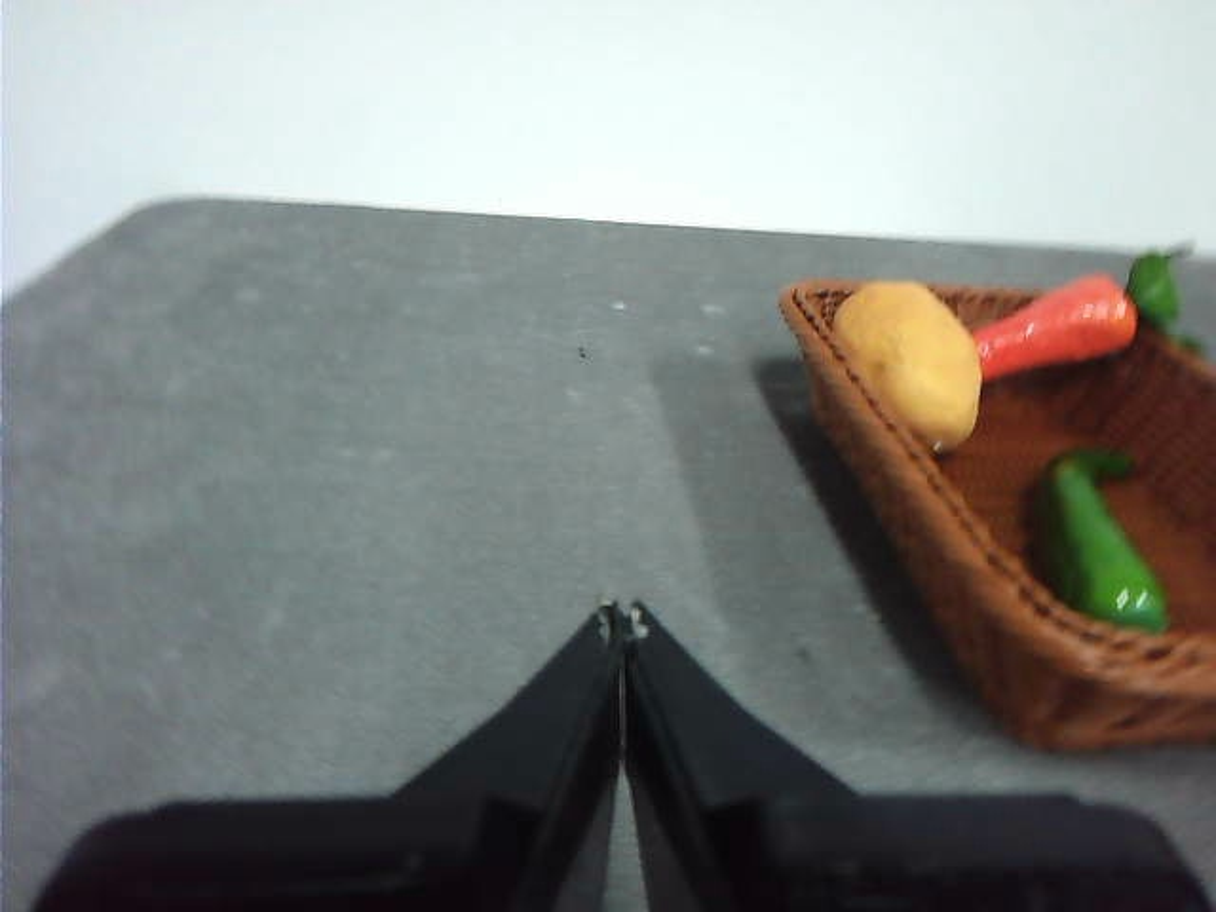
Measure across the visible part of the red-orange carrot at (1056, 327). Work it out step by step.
Real size ~ 3.7 cm
Edge pixels: (1048, 293), (1064, 361)
Size in pixels = sqrt((1064 - 1048)**2 + (361 - 293)**2) = 70 px
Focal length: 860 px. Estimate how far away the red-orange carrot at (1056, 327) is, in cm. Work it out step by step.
Depth = focal length * real size / size in pixels = 860 * 3.7 / 70 = 45.5 cm
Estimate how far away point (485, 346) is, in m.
0.50
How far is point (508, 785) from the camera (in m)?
0.08
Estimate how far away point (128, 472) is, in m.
0.36
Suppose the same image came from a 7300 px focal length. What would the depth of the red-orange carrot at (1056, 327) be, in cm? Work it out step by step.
Depth = focal length * real size / size in pixels = 7300 * 3.7 / 70 = 385.9 cm
